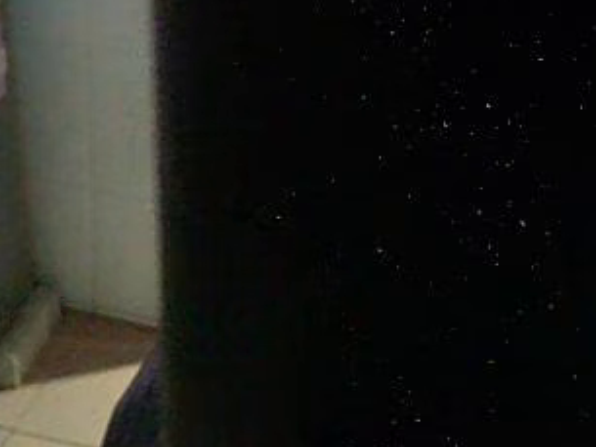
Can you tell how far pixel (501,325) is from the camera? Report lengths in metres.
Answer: 0.060
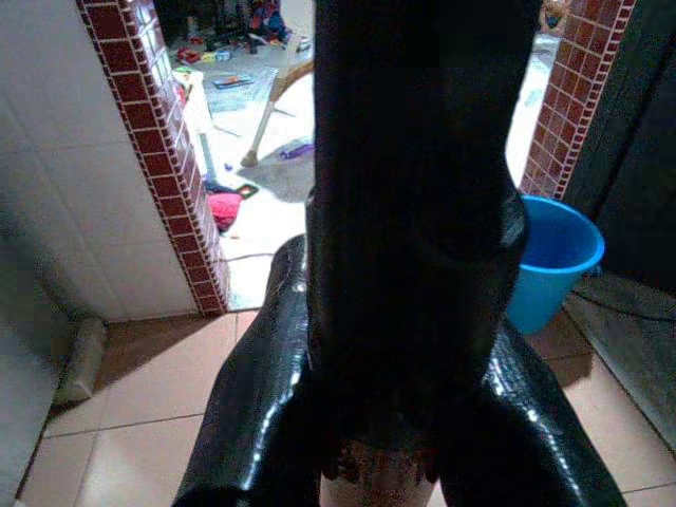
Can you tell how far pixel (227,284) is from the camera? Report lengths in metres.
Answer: 1.152
